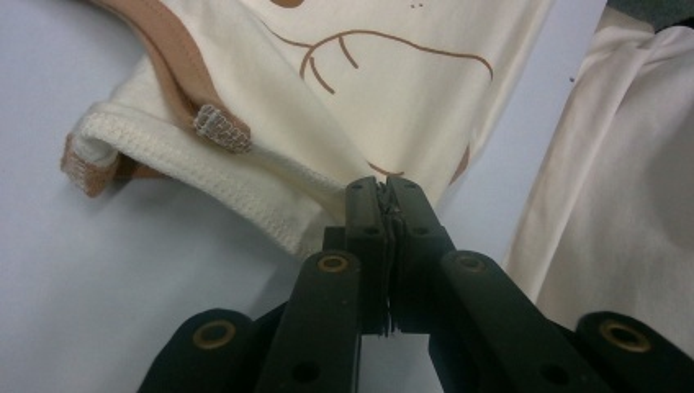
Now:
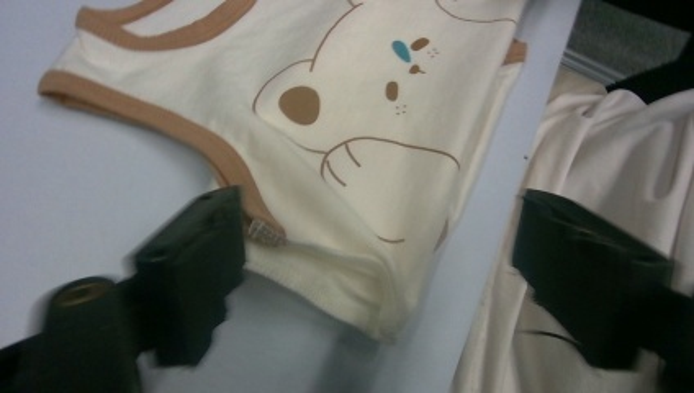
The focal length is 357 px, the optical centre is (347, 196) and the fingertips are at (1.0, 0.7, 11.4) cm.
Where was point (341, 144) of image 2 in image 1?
[333, 37]
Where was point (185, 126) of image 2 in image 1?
out of view
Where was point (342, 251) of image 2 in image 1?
[323, 175]
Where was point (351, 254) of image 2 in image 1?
[333, 181]
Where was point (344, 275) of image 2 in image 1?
[321, 207]
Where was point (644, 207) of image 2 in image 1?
out of view
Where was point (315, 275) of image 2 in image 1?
[280, 202]
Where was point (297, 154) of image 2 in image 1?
[270, 42]
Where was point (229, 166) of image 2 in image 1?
[170, 38]
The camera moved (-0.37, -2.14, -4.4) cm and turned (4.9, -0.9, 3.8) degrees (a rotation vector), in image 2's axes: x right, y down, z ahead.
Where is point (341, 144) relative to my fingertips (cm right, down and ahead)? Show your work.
Same point in image 1: (333, 37)
Lens distortion: small
Corrected for the turn = (333, 37) rotated by (-4.9, 0.9, -3.8) degrees = (330, 73)
Shift in y = 73 - 144 = -71 px
Pixels from centre = 73 - 196 = -123 px
Depth = (focal length * move down - pixels from centre * move ahead) / shift = (357 * (-2.14) - (-123) * (-4.4)) / (-71) = (-763.98 - 541.2) / (-71) = -1305.18 / (-71) = 18.4 cm
Right of the camera = (x - centre x) * depth / focal length = (341 - 347) * 18.4 / 357 = -0.3 cm
Down from the camera = (y - centre y) * depth / focal length = (144 - 196) * 18.4 / 357 = -2.7 cm
From the fingertips = (right, down, depth) - fingertips = (-0.3, -2.7, 18.4) - (1.0, 0.7, 11.4) = (-1.3, -3.4, 7.0) cm
Between the fingers? no
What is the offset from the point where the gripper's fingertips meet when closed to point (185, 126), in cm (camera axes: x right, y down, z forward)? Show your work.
Same point in image 1: out of view, so can't triangulate
Estimated depth ≈ 16.8 cm
Right of the camera = (x - centre x) * depth / focal length = (185 - 347) * 16.8 / 357 = -7.6 cm
Down from the camera = (y - centre y) * depth / focal length = (126 - 196) * 16.8 / 357 = -3.3 cm
From the fingertips = (right, down, depth) - fingertips = (-7.6, -3.3, 16.8) - (1.0, 0.7, 11.4) = (-8.6, -4.0, 5.4) cm
Between the fingers? no
